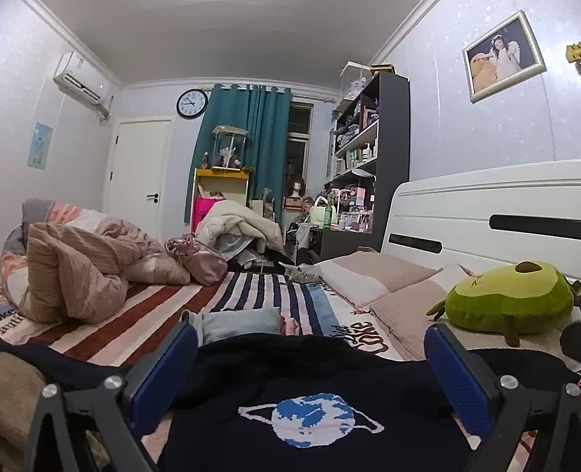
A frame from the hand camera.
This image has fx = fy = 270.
Query: How far away does the dark sweater at pixel [313, 454] sit from the point where this was shot?
Options: 0.3 m | 0.2 m | 0.1 m
Result: 0.3 m
Query: farther from camera: the bed at pixel [269, 292] or pixel [308, 84]?
Options: the bed at pixel [269, 292] | pixel [308, 84]
Result: pixel [308, 84]
Query: Tell me if pixel [189, 210] is farther away than pixel [101, 280].
Options: Yes | No
Result: Yes
Query: Estimate the camera's range to pixel [377, 148].
Options: 1.7 m | 0.8 m
Result: 1.7 m
Query: Which is closer to where the photo was taken from, pixel [118, 90] or pixel [227, 292]?
Options: pixel [227, 292] | pixel [118, 90]
Result: pixel [227, 292]
Query: What's the depth of pixel [464, 121] in this frame?
Options: 1.1 m | 0.7 m
Result: 1.1 m
